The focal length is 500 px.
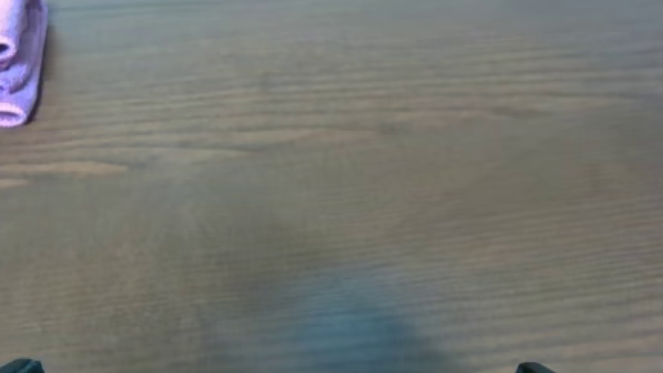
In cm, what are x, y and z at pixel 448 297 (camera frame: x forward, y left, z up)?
(25.2, -5.7, -5.5)

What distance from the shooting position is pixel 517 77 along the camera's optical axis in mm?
383

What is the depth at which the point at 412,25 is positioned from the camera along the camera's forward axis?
0.426 m

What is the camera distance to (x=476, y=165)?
0.318m

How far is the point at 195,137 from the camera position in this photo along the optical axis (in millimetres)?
322

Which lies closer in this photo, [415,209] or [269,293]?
[269,293]

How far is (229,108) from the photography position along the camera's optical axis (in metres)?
0.343

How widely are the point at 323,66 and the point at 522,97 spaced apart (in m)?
0.142

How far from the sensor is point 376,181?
0.304m

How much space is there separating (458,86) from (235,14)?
0.197 metres

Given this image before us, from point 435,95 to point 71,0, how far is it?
33.8 cm

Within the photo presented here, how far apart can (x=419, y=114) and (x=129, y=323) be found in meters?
0.227

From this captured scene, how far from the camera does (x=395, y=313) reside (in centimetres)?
24.4

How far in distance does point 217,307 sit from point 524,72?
0.284 m

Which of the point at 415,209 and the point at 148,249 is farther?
the point at 415,209

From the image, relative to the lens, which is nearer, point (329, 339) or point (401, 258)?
point (329, 339)

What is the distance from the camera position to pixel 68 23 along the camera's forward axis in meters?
0.411

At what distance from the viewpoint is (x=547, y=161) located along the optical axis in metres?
0.323

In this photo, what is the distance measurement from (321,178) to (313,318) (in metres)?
0.094

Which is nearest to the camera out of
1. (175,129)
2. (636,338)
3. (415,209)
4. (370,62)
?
(636,338)

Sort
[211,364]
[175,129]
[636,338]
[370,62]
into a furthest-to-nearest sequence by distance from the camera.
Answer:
1. [370,62]
2. [175,129]
3. [636,338]
4. [211,364]

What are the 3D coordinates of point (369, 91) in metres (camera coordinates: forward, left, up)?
(0.364, -0.025, 0.067)

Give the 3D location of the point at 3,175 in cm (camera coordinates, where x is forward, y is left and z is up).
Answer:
(29.0, 20.5, 0.7)
